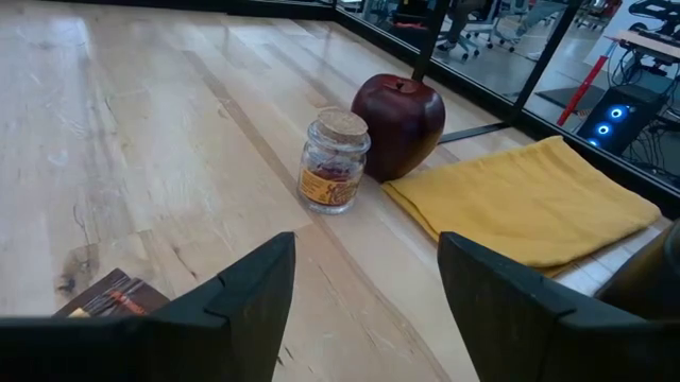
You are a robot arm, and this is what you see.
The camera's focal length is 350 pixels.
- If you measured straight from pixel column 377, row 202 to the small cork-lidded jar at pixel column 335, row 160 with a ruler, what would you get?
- I get 5.9 cm.
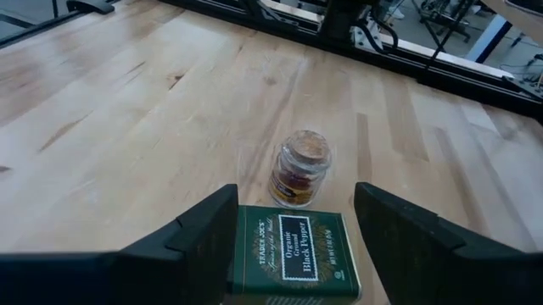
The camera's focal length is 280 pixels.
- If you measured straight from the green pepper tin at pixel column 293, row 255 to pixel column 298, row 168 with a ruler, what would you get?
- I get 6.1 cm.
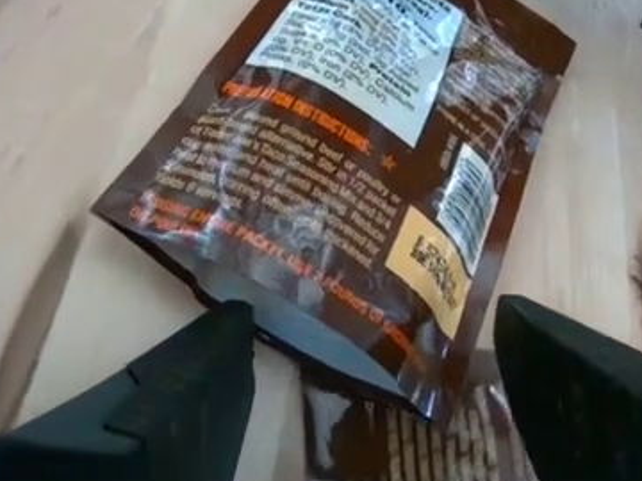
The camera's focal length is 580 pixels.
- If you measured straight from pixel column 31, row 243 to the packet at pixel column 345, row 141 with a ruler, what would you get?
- I get 5.8 cm.
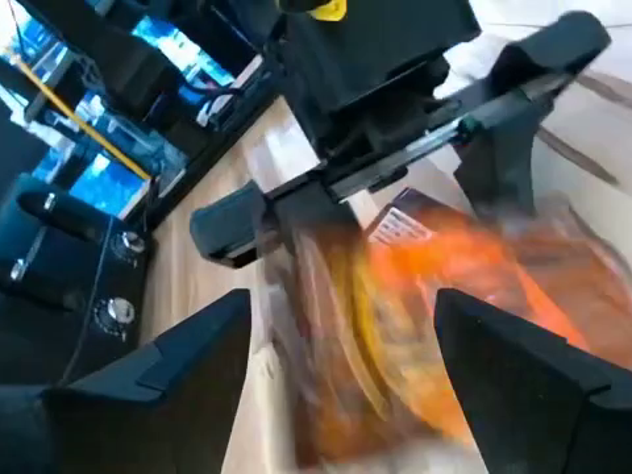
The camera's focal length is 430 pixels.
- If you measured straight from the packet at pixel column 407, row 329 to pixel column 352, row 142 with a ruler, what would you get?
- I get 7.7 cm.
